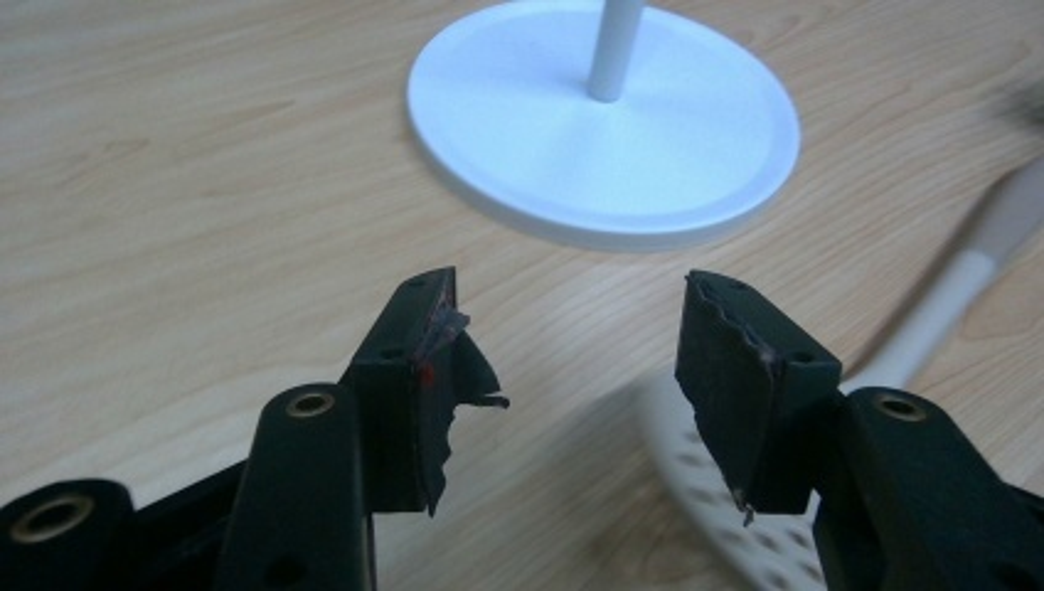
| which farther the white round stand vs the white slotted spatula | the white round stand |
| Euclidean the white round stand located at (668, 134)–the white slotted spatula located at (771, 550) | 20 cm |
